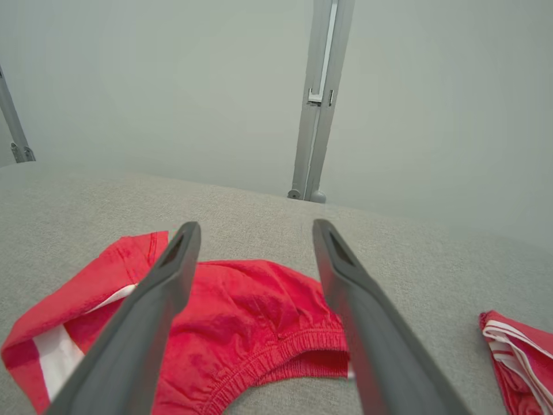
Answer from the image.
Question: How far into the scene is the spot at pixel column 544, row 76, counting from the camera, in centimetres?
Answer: Around 57.4 centimetres

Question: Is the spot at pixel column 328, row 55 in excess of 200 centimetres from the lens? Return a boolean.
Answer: False

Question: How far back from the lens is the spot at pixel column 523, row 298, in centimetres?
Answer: Around 35.3 centimetres

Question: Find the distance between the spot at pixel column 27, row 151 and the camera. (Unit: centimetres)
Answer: Around 93.1 centimetres

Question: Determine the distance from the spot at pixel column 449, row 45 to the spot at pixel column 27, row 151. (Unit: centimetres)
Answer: Around 130.5 centimetres

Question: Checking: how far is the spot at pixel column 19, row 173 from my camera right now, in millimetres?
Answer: Around 496 millimetres

